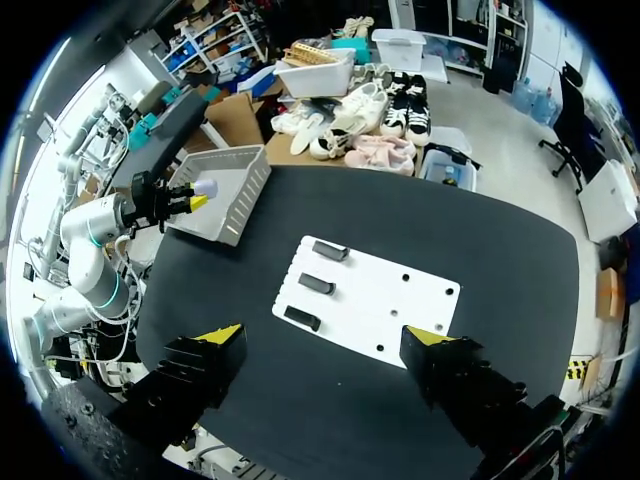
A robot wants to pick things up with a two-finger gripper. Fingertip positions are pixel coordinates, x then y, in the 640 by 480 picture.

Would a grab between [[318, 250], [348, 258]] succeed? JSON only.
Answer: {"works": false, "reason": "too_narrow"}

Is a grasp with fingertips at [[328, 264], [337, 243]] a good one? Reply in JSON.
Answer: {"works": true}

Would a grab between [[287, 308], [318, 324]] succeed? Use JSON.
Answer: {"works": false, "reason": "finger_hits_object"}

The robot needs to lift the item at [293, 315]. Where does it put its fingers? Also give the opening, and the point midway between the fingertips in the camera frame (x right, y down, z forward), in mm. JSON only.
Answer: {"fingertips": [[301, 329], [310, 306]], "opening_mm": 42, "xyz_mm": [-31, 112, 340]}

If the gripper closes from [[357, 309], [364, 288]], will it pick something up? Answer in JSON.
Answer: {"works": false, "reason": "misses"}

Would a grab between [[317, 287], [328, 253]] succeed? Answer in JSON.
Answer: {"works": false, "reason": "finger_hits_object"}

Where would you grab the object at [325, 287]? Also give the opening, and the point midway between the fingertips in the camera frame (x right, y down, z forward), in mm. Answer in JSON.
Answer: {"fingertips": [[315, 297], [324, 275]], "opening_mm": 41, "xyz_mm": [-8, 59, 353]}

